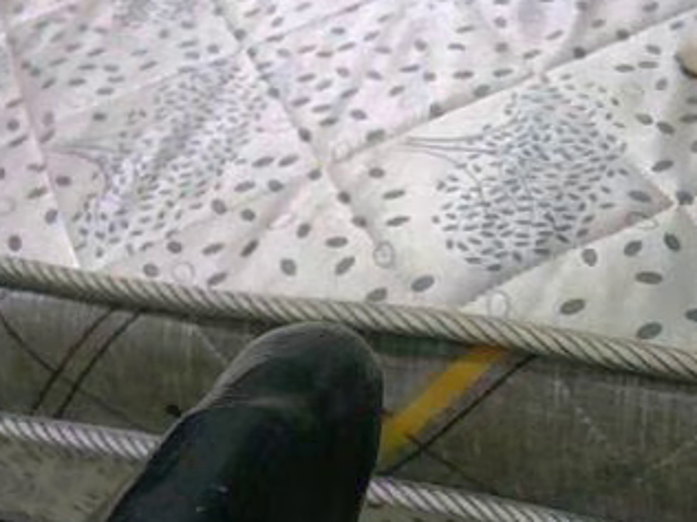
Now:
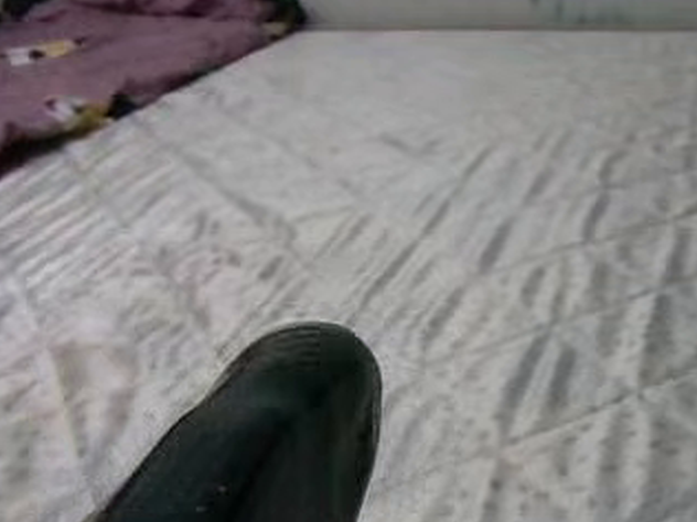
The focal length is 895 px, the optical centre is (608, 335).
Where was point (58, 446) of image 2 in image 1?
out of view
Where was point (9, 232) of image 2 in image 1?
out of view
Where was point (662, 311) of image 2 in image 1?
out of view
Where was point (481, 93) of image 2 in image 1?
out of view
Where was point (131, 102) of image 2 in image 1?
out of view
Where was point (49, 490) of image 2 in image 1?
out of view
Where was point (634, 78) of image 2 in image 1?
out of view
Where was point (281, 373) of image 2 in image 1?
on the gripper
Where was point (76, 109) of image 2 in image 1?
out of view
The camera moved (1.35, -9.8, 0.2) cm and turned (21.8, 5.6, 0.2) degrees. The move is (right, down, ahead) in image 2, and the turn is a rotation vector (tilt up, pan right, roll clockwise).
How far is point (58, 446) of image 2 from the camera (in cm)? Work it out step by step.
Same point in image 1: out of view, so can't triangulate
Depth by eye ≈ 52.4 cm
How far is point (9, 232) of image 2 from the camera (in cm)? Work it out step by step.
Same point in image 1: out of view, so can't triangulate
Depth by eye ≈ 80.2 cm
